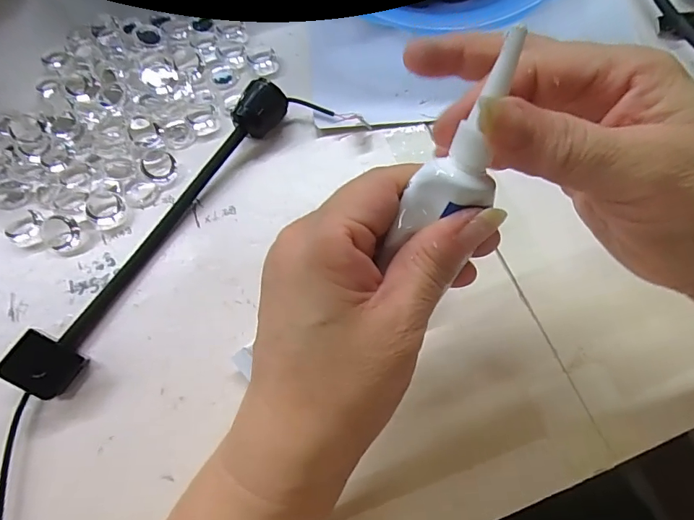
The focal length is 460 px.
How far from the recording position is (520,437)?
0.226 meters

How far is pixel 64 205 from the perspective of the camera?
0.927 feet

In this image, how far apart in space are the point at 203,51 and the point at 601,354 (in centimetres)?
32.3

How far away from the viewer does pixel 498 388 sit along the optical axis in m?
0.236

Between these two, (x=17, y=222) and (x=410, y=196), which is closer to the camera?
(x=410, y=196)

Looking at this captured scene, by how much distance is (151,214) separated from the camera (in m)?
0.290

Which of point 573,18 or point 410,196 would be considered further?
point 573,18

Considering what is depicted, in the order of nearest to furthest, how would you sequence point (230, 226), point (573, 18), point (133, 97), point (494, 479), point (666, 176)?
point (666, 176)
point (494, 479)
point (230, 226)
point (133, 97)
point (573, 18)

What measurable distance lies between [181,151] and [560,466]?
287mm

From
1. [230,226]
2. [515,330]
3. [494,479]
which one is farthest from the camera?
[230,226]

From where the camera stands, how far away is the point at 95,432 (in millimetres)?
240

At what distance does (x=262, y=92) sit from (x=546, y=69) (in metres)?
0.188

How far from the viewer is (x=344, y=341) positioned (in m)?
0.137

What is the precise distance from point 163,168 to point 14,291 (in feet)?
0.359

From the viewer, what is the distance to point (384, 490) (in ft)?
0.720

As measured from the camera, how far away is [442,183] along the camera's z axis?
151mm

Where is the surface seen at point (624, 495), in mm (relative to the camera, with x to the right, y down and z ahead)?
(270, 229, 430)

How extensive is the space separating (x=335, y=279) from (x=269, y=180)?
17.2 cm

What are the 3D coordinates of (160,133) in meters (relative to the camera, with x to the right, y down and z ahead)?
(-0.121, -0.083, 0.305)

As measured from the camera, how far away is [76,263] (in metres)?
0.277

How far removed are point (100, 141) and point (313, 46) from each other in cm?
15.8

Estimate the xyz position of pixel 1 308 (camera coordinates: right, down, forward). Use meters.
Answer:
(-0.194, 0.028, 0.267)

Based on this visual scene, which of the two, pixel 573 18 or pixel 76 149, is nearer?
pixel 76 149
